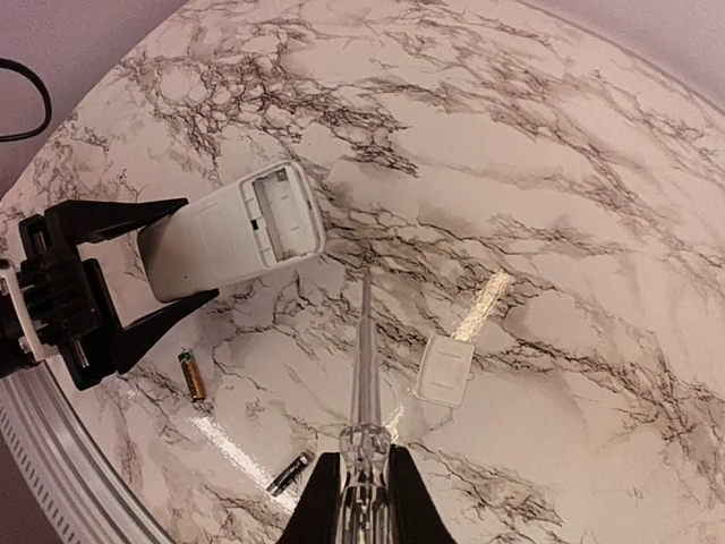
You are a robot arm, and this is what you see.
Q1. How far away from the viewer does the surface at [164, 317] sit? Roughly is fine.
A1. I'd estimate 21 centimetres.

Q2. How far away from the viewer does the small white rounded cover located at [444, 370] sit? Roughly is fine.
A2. I'd estimate 27 centimetres.

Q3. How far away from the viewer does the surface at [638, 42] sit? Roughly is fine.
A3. I'd estimate 35 centimetres.

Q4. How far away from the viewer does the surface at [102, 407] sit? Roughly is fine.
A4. I'd estimate 30 centimetres.

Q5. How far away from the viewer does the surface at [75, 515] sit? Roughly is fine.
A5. I'd estimate 27 centimetres.

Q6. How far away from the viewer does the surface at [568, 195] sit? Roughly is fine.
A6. I'd estimate 30 centimetres.

